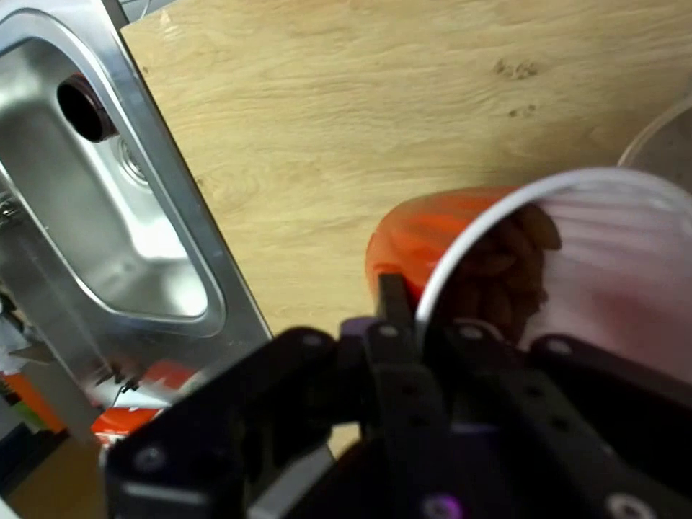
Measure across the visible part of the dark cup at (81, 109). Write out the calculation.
Real span ≈ 9.4 cm
Endpoints: (65, 81), (101, 141)
Apparent span = sqrt((101 - 65)^2 + (141 - 81)^2) = 70 px
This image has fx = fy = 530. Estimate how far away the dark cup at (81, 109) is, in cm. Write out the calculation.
Depth = focal length * real span / apparent span = 530 * 9.4 / 70 = 71.2 cm
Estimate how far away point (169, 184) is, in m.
0.599
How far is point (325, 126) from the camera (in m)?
0.428
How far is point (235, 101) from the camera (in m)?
0.465
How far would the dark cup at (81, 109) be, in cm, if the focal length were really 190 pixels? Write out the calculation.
Depth = focal length * real span / apparent span = 190 * 9.4 / 70 = 25.5 cm
